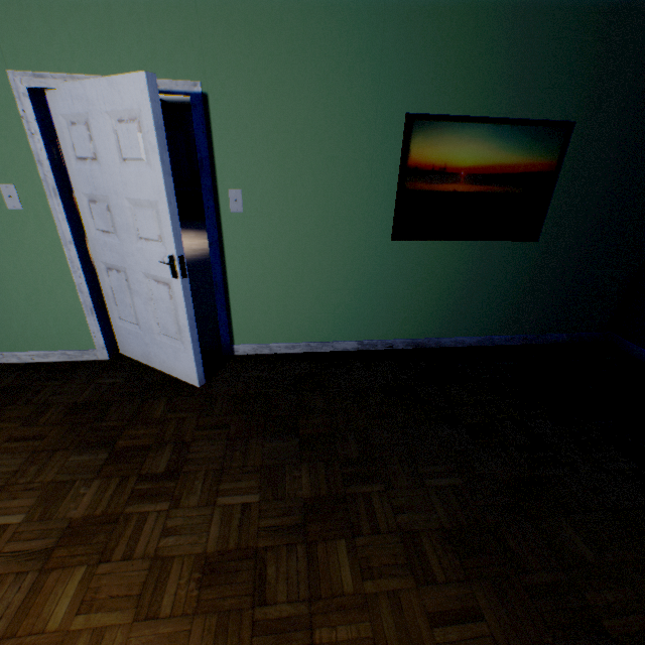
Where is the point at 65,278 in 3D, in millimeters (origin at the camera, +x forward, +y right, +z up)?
(2783, -2222, 378)

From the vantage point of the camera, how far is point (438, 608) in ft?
4.70

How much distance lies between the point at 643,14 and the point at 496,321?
2.60m

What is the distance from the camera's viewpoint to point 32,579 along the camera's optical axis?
1487mm

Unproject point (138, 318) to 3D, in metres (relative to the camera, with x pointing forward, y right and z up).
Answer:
(2.85, -1.62, 0.03)

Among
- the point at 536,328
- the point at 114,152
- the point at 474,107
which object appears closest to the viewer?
the point at 114,152

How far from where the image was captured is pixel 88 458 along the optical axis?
210cm

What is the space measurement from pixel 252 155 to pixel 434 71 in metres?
1.52

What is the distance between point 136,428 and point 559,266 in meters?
4.11

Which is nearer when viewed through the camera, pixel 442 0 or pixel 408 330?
pixel 442 0

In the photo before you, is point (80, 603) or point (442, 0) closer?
point (80, 603)

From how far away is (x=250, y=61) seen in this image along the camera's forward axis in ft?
7.50

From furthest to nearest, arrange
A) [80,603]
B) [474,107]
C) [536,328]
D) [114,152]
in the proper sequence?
[536,328] → [474,107] → [114,152] → [80,603]

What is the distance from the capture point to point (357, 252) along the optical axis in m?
2.98

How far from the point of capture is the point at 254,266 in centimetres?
293

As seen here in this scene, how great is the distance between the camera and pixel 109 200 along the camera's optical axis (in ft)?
7.94

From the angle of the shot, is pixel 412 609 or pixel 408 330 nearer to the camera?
pixel 412 609

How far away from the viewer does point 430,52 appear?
2383 millimetres

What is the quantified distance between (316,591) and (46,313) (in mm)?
3121

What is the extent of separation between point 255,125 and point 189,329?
5.39ft

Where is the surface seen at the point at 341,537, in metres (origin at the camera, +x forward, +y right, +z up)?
(1.69, 0.10, -1.13)

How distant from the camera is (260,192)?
266 cm

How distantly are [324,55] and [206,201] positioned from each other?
4.50ft
